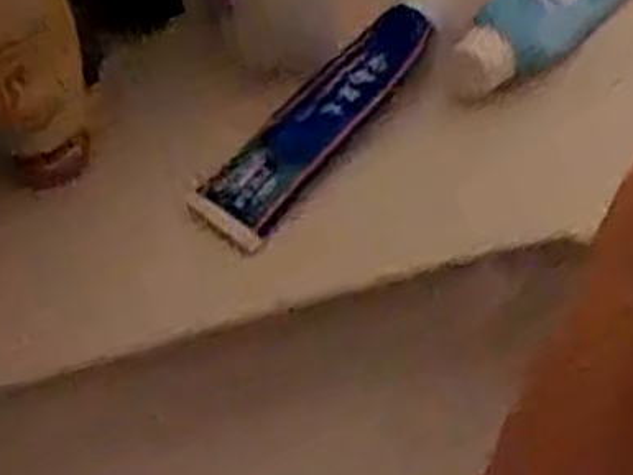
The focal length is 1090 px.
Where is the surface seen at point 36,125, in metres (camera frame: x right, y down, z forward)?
(-0.127, -0.051, 0.493)

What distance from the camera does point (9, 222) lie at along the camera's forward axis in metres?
0.499

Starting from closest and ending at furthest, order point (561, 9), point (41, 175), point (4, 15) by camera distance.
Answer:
1. point (4, 15)
2. point (41, 175)
3. point (561, 9)

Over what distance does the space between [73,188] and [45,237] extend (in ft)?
0.089

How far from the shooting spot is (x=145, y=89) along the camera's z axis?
53.2 cm

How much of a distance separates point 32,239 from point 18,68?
3.26 inches

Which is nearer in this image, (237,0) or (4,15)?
(4,15)

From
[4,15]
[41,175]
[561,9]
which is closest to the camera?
[4,15]

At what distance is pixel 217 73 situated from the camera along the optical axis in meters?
0.564

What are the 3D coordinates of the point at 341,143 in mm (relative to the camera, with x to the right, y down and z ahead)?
(12, -44, 518)

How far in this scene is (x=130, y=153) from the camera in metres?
0.532

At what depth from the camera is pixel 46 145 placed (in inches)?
19.70

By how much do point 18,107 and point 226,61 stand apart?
4.88 inches

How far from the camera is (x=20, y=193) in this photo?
0.499 metres

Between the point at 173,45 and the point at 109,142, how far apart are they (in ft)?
0.214

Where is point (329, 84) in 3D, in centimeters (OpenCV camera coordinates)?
(0.6, -7.5, 53.7)

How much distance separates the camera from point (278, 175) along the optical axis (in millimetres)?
507

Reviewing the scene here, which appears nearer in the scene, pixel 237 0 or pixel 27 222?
pixel 27 222

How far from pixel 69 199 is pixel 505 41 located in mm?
225

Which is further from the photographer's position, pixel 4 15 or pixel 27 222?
pixel 27 222

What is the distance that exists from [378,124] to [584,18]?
5.03 inches

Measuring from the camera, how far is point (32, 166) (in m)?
0.500

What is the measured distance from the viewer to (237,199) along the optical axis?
497mm
